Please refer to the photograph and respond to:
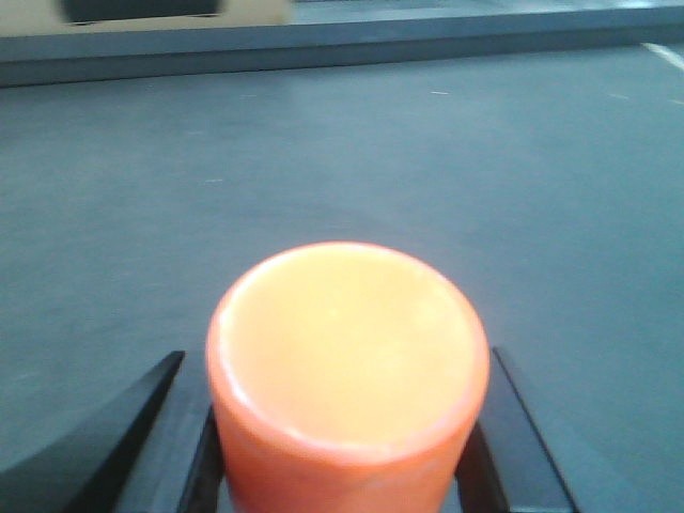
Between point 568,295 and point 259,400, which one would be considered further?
point 568,295

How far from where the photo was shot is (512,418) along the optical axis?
3.55 inches

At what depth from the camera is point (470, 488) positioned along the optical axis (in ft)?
0.301

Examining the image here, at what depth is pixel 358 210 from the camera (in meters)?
0.651

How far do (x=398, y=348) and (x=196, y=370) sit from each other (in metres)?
0.041

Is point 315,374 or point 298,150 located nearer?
point 315,374

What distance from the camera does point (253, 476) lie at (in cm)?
8.6

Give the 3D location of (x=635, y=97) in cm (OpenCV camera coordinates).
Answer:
(49.7, -22.4, 87.4)

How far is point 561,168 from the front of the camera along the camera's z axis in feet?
2.393

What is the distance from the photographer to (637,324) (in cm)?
53.5

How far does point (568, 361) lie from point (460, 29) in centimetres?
61.1

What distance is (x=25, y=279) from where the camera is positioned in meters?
0.554

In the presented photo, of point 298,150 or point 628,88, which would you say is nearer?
point 298,150

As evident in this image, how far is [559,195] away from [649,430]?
32.1cm

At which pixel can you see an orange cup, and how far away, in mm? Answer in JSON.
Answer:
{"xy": [347, 362], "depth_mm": 88}

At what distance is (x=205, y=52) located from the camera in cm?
82.0

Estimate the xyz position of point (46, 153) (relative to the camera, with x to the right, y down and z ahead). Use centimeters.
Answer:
(-37.5, -10.8, 70.8)

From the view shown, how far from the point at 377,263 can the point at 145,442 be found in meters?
0.051
